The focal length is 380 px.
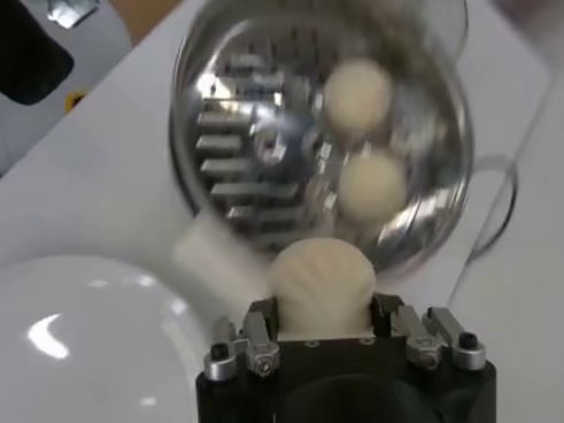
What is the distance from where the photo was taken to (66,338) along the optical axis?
43.7 cm

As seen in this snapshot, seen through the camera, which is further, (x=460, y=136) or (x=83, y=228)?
(x=83, y=228)

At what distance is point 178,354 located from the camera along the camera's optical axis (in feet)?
1.532

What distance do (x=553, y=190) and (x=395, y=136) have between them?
1.077ft

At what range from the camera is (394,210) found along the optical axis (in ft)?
1.298

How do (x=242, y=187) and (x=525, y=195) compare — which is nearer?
(x=242, y=187)

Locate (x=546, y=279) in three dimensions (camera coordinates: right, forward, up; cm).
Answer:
(36.9, 50.0, -9.5)

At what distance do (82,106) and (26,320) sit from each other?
0.255m

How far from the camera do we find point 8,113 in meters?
0.892

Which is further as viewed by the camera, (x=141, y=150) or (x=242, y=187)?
(x=141, y=150)

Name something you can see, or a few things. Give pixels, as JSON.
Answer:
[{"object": "held baozi", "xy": [321, 287]}]

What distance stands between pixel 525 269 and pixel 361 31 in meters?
0.404

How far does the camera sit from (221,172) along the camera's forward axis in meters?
0.370

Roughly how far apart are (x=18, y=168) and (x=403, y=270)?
0.438 metres

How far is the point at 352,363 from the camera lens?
14.9cm

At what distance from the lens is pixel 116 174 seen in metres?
0.482

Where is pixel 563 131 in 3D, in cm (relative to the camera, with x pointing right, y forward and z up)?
(49.9, 63.6, 14.2)

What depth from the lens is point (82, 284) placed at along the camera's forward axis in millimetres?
440
